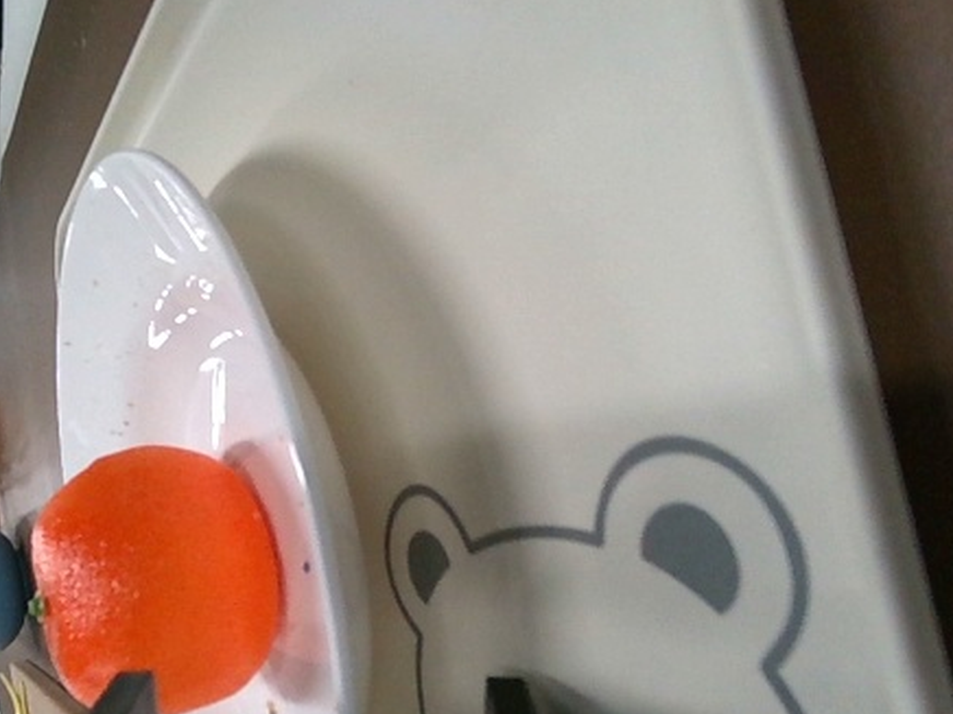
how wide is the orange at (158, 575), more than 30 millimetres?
yep

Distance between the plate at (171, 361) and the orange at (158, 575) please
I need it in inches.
3.5 inches

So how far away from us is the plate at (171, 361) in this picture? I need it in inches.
11.0 inches

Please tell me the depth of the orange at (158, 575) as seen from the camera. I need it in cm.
21.1 centimetres

